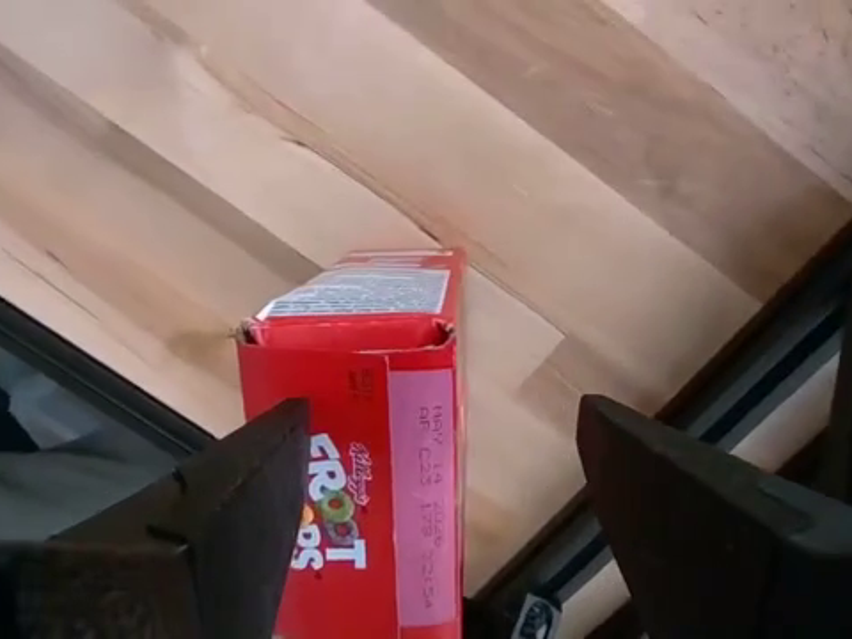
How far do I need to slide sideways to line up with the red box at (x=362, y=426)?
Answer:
1.7 centimetres to the left
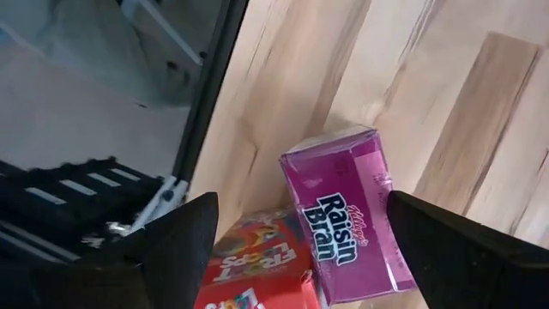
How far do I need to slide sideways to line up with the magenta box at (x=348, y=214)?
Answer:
1.8 centimetres to the right
